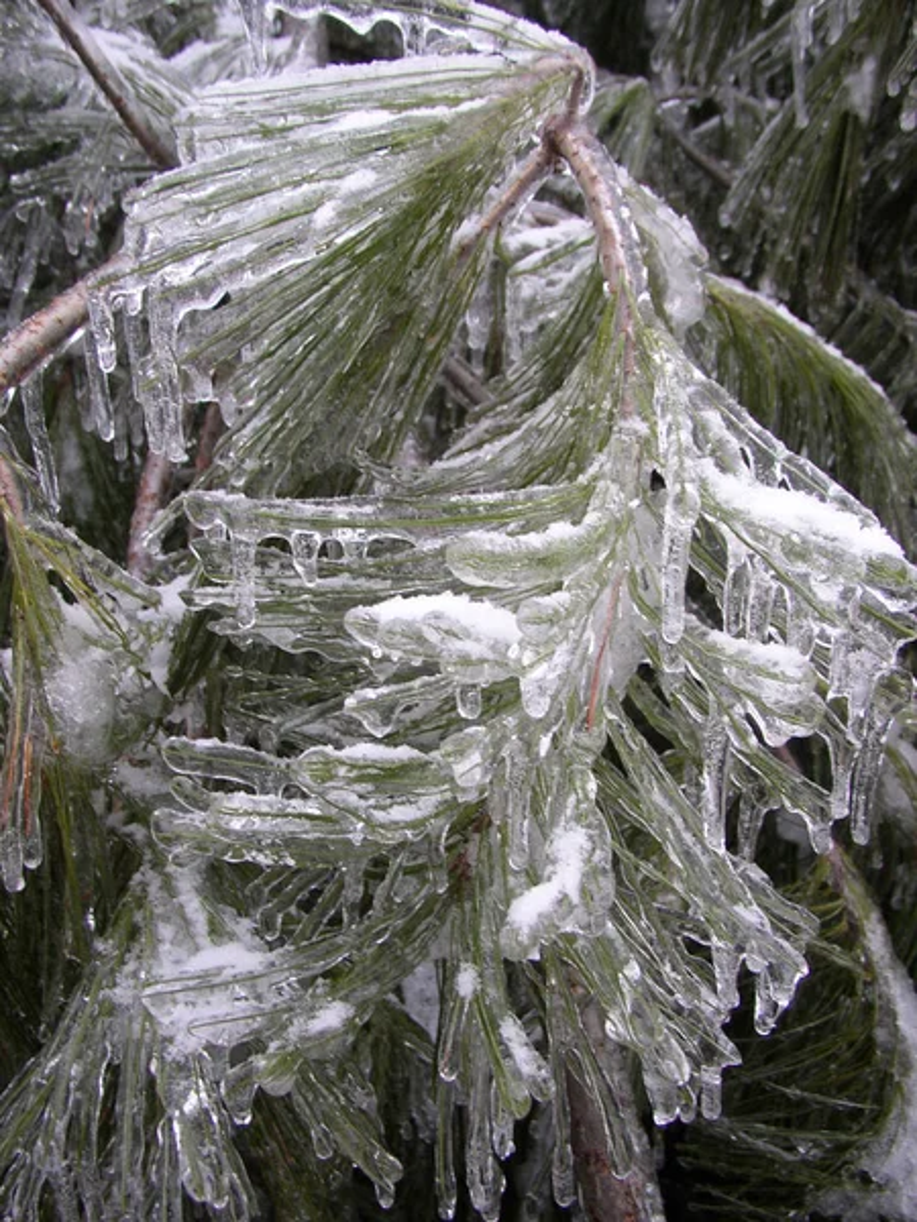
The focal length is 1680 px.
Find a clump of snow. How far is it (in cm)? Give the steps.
Pixel: (797, 514)
Opposite edges: (702, 475), (901, 552)
Span in pixels = √((901 - 702)² + (552 - 475)²) = 213 px
True span ≈ 4.0 cm
Distance from the camera = focal length · true span / span in pixels = 1680 · 4.0 / 213 = 31.5 cm
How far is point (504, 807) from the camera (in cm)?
31.8
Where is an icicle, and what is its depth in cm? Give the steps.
Pixel: (162, 381)
Opposite edges: (157, 294), (170, 461)
Span in pixels = √((170 - 157)² + (461 - 294)²) = 168 px
True span ≈ 3.6 cm
Distance from the camera = focal length · true span / span in pixels = 1680 · 3.6 / 168 = 36.0 cm
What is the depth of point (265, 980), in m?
0.34
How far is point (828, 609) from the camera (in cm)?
31.9
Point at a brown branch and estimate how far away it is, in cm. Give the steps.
Pixel: (604, 227)
Opposite edges: (565, 115), (632, 414)
Span in pixels = √((632 - 565)² + (414 - 115)²) = 306 px
True span ≈ 7.2 cm
Distance from the camera = focal length · true span / span in pixels = 1680 · 7.2 / 306 = 39.5 cm
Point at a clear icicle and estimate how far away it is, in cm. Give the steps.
Pixel: (39, 438)
Opposite edges: (33, 373), (54, 512)
Span in pixels = √((54 - 33)² + (512 - 373)²) = 141 px
True span ≈ 3.4 cm
Distance from the camera = focal length · true span / span in pixels = 1680 · 3.4 / 141 = 40.5 cm
